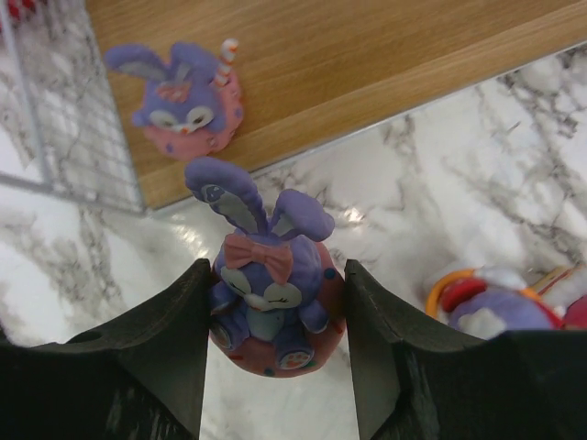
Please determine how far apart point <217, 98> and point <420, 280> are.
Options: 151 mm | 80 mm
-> 151 mm
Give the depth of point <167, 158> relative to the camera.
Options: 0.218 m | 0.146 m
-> 0.218 m
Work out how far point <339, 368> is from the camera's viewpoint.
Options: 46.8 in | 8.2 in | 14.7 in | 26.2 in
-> 8.2 in
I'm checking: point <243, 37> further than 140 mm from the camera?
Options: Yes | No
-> Yes
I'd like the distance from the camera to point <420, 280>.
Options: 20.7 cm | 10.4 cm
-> 20.7 cm
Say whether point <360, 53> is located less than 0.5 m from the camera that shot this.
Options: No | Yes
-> Yes
